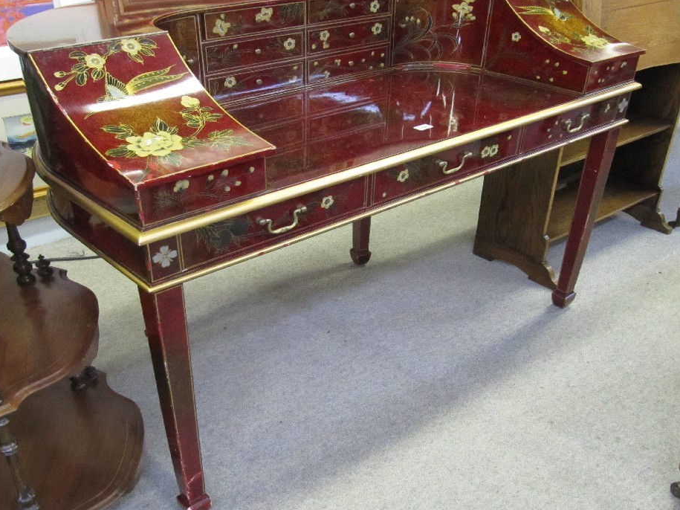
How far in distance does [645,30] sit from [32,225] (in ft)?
8.17

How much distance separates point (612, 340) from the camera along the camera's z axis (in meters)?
2.26

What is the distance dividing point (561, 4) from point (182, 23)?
3.89 ft

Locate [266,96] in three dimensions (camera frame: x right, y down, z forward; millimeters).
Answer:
(-202, -435, 1780)

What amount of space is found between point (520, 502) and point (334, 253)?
1355 millimetres

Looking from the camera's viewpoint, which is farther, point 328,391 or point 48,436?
point 328,391

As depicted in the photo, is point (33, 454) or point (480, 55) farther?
point (480, 55)

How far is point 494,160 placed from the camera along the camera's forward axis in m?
1.71

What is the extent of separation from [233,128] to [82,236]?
16.6 inches

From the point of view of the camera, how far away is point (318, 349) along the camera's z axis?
2196mm

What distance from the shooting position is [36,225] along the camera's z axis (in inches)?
106

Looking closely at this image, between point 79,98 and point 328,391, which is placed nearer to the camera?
point 79,98

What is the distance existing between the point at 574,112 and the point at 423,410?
959mm

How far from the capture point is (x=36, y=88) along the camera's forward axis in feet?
4.10

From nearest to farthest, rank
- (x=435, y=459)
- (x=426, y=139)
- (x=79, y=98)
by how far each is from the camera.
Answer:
(x=79, y=98), (x=426, y=139), (x=435, y=459)

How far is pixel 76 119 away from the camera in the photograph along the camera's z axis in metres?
1.18

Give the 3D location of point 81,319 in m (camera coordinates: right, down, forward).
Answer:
(-0.59, 0.15, 1.49)

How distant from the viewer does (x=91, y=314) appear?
1513 millimetres

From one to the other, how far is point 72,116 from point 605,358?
179cm

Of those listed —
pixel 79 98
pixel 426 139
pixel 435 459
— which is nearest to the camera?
pixel 79 98

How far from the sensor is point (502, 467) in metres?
1.76

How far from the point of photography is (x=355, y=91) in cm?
186

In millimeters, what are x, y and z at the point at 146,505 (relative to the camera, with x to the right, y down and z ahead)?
(-486, 628, 1635)
